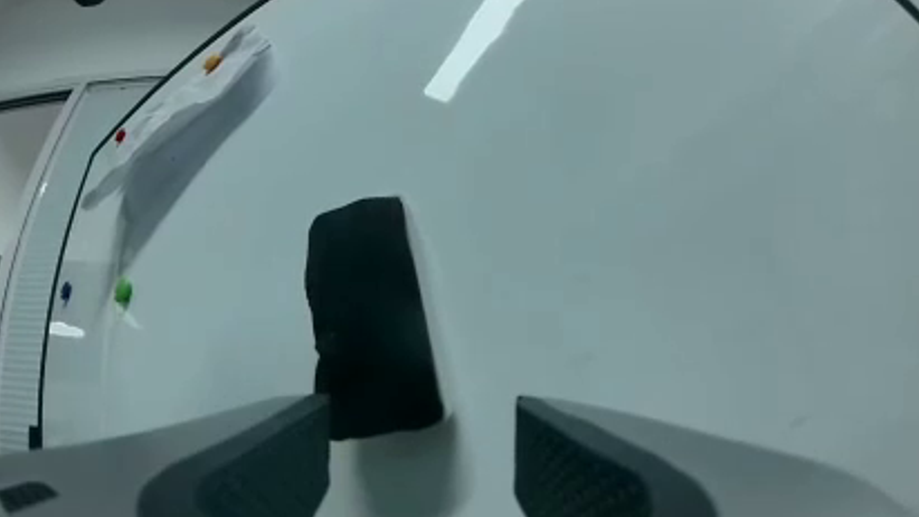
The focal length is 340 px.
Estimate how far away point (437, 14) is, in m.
0.259
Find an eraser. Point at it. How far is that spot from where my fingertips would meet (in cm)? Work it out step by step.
Where the fingertips would meet: at (398, 394), depth ≈ 10.7 cm
Eraser: at (374, 316), depth ≈ 13.9 cm
Ahead = object depth − fingertip depth = 13.9 − 10.7 = 3.2 cm
Right of the fingertips ≈ -1.2 cm
Down from the fingertips ≈ -1.9 cm
Straight-line distance = √(ahead² + right² + down²) = √(3.2² + (-1.2)² + (-1.9)²) = 3.9 cm
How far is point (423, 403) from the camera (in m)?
0.123
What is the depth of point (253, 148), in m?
0.283
